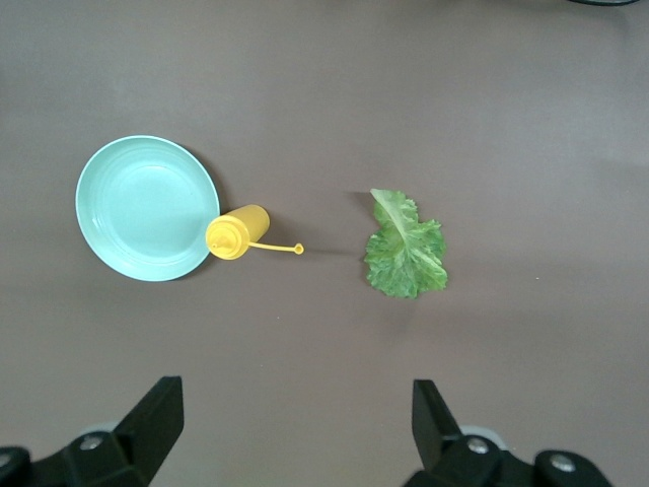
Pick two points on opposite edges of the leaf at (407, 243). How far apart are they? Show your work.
Real size ~ 13.7 cm
Opposite edges: (403, 296), (411, 200)
Apparent size = sqrt((411 - 403)**2 + (296 - 200)**2) = 96 px
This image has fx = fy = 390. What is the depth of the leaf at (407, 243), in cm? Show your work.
Depth = focal length * real size / apparent size = 390 * 13.7 / 96 = 55.7 cm
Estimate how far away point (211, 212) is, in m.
0.54
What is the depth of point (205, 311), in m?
0.58
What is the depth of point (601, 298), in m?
0.56
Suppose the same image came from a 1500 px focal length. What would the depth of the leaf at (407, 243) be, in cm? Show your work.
Depth = focal length * real size / apparent size = 1500 * 13.7 / 96 = 214.1 cm
